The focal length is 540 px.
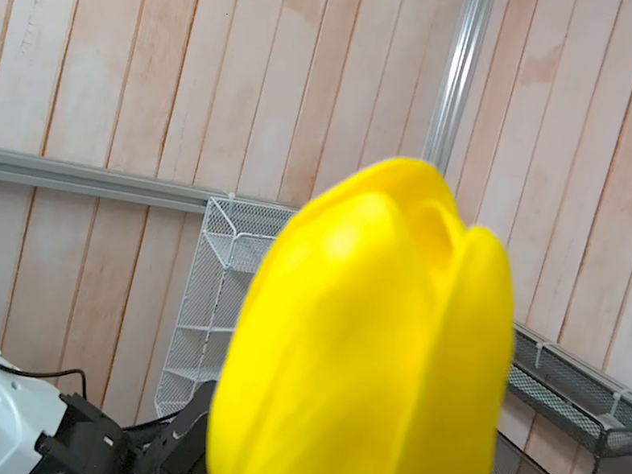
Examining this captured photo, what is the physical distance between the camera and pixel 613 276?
0.673m

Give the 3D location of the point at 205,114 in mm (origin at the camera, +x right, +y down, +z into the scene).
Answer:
(-157, -166, 763)

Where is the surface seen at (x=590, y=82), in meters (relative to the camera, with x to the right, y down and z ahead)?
(0.381, -0.201, 0.712)

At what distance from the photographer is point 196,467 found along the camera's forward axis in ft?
1.280

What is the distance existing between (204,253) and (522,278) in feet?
1.514

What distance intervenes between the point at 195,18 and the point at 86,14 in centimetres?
13.5

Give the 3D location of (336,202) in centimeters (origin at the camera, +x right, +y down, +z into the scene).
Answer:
(0.3, -0.5, 7.5)

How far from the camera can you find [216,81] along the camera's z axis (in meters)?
0.756

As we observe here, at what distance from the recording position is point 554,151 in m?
0.757

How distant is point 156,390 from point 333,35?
0.562 metres

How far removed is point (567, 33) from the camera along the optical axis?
29.41 inches

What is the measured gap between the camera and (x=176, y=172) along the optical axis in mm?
771

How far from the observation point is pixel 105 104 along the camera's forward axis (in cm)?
70.2

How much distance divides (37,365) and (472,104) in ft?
2.465

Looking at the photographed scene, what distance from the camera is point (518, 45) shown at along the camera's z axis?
32.49 inches

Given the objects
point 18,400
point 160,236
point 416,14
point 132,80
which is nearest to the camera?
point 18,400

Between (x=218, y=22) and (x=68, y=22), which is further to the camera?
(x=218, y=22)

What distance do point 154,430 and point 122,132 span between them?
41.5cm

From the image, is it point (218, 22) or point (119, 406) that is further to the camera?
point (119, 406)

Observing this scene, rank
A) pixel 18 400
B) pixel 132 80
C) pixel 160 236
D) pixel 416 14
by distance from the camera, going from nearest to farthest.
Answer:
pixel 18 400 → pixel 132 80 → pixel 160 236 → pixel 416 14

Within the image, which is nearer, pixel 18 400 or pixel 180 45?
pixel 18 400

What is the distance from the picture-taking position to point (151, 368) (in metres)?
0.836

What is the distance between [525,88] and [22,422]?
0.751 meters
